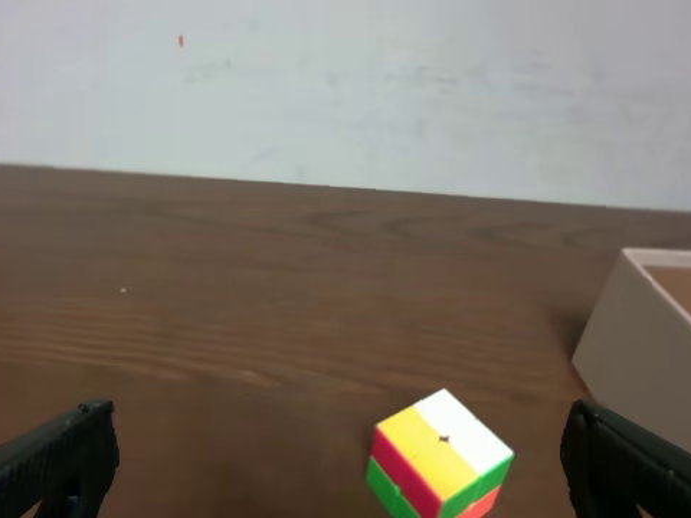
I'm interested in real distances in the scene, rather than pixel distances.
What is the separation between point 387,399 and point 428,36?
1.273 ft

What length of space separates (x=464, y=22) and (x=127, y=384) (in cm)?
47.1

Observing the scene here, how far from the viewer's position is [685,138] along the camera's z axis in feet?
1.85

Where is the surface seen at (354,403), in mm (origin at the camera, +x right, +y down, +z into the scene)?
(6, 96, 310)

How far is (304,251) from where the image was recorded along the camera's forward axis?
473 mm

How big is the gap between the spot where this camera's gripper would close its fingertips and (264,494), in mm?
187

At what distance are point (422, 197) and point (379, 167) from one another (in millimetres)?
69

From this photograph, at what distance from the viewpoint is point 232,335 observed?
357 millimetres

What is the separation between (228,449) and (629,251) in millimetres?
278

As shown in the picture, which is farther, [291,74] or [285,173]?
[285,173]

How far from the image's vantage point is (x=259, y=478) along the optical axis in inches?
10.22

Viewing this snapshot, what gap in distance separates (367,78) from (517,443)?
0.41 metres

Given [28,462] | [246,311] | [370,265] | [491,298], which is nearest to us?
[28,462]

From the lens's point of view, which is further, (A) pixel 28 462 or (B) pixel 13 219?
(B) pixel 13 219

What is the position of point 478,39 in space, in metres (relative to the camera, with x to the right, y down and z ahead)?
(0.143, -0.237, 0.506)

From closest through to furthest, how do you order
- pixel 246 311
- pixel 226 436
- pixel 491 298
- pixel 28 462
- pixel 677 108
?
pixel 28 462 → pixel 226 436 → pixel 246 311 → pixel 491 298 → pixel 677 108

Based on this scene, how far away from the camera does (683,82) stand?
0.53 meters

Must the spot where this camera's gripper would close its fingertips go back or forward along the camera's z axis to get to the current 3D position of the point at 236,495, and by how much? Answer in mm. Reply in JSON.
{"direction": "forward", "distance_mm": 154}

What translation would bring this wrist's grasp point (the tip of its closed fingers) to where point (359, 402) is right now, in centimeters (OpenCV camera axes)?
(1.2, 6.2, 21.7)

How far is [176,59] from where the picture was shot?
0.52 m

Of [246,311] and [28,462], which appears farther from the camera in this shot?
[246,311]

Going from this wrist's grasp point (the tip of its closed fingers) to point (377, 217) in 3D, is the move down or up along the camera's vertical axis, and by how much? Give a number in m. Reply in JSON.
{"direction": "up", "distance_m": 0.082}

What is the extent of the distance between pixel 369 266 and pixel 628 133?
0.37m

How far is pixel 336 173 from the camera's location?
0.59 meters

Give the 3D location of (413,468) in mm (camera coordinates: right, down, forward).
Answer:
(31, 97, 216)

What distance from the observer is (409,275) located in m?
0.45

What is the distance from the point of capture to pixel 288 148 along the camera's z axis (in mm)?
577
